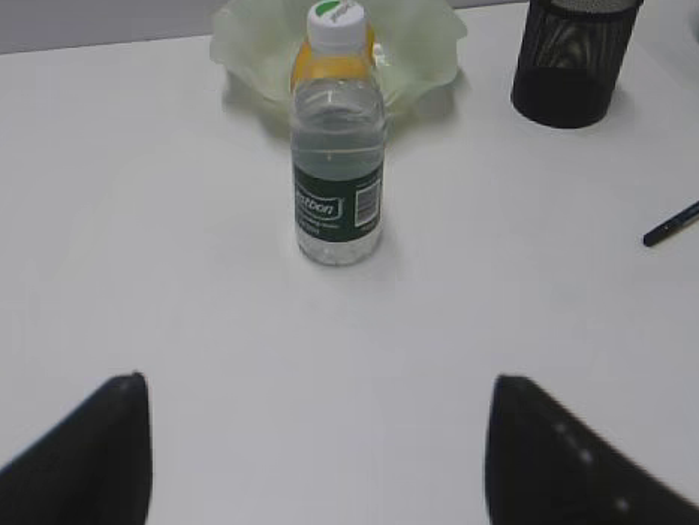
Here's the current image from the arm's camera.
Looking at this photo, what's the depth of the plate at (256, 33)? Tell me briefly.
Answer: Approximately 646 mm.
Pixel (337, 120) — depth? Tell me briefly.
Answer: 416 mm.
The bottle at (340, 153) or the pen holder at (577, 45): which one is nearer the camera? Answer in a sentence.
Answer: The bottle is the nearer one.
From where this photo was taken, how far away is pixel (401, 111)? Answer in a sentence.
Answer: It's about 592 mm away.
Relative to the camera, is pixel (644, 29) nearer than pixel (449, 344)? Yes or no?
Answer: No
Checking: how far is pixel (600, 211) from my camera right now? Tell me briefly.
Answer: About 539 mm.
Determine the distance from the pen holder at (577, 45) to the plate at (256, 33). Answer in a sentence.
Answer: The distance is about 269 mm.
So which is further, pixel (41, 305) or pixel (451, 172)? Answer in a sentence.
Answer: Pixel (451, 172) is farther.
